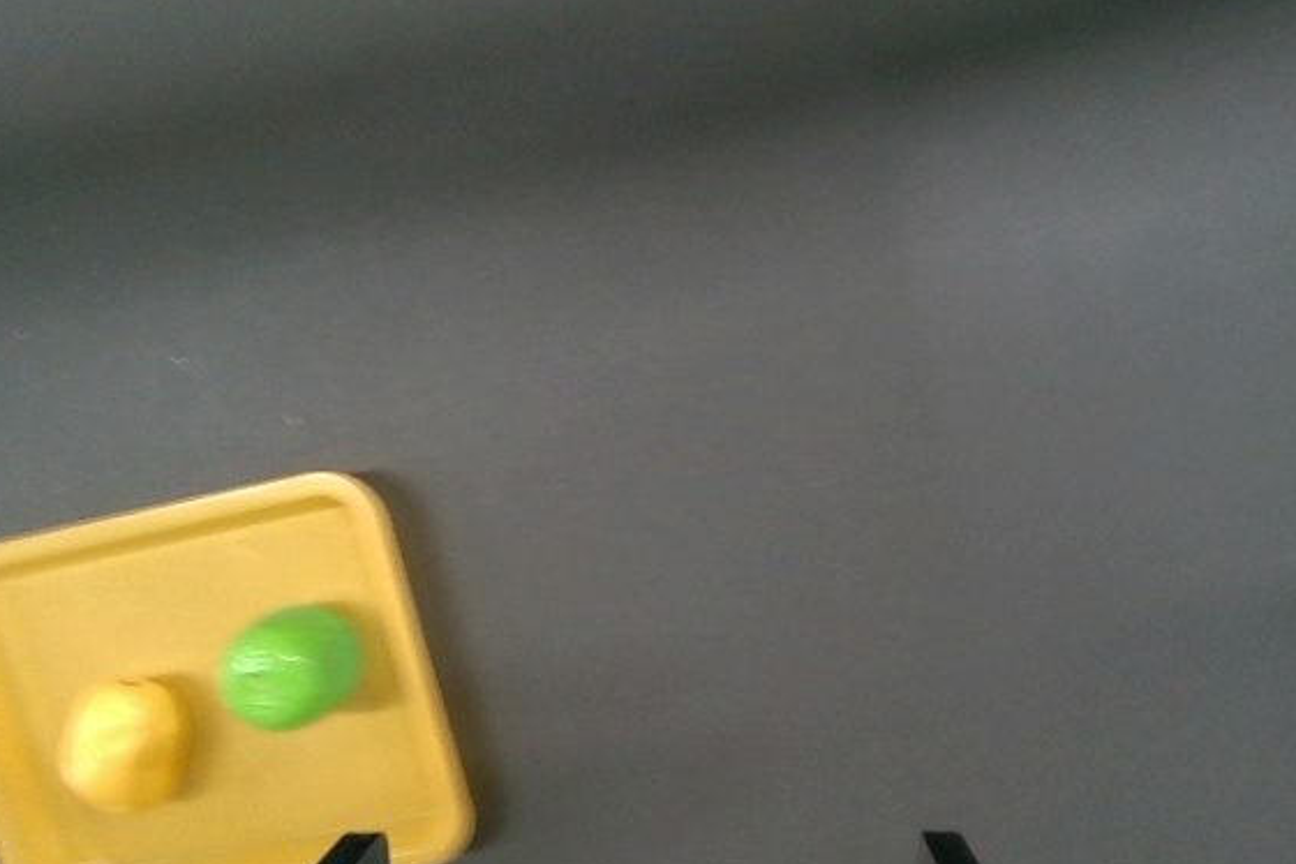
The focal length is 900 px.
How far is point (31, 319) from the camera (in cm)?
55.4
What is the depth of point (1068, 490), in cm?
52.9
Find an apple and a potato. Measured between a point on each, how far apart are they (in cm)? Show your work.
Apple: at (294, 668), depth ≈ 51.8 cm
Potato: at (123, 745), depth ≈ 54.5 cm
Difference in the image plane ≈ 12.9 cm
Depth difference = 54.5 - 51.8 = 2.7 cm
Straight-line distance = √(difference in the image plane² + depth difference²) = √(12.9² + 2.7²) = 13.2 cm
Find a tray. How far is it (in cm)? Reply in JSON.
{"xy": [412, 684], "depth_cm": 55.7}
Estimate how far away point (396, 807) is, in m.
0.59
